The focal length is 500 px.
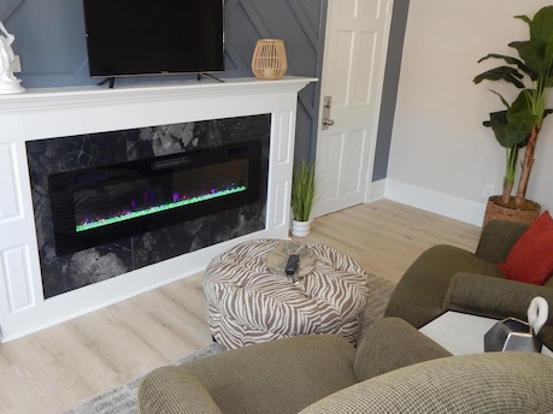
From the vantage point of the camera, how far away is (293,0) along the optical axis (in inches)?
140

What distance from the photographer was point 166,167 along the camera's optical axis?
2.98 metres

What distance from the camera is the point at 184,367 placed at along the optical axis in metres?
1.54

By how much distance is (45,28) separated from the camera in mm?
2404

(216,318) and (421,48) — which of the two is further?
(421,48)

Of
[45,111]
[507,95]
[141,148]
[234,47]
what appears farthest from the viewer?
[507,95]

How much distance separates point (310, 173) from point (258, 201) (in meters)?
0.62

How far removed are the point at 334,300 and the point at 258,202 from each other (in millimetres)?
1513

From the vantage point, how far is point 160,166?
294cm

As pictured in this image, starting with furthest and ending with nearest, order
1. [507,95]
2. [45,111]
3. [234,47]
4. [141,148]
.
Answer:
[507,95] > [234,47] > [141,148] > [45,111]

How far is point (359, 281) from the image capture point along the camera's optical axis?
7.94 feet

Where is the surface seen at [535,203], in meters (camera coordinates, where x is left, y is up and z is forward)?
(-2.01, 0.02, 4.02)

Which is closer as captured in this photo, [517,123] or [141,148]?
[141,148]

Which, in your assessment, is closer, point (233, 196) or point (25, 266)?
point (25, 266)

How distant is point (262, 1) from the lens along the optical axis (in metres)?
3.38

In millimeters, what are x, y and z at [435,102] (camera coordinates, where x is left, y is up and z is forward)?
(-1413, 929, 4577)

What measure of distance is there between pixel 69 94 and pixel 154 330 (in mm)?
1285

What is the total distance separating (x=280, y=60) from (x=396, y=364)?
228cm

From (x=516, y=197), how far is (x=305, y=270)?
2352 mm

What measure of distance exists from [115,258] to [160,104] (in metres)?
0.93

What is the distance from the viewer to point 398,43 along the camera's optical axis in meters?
4.63

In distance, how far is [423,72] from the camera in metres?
4.61

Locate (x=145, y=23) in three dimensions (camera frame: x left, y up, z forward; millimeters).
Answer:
(707, 985, 2647)
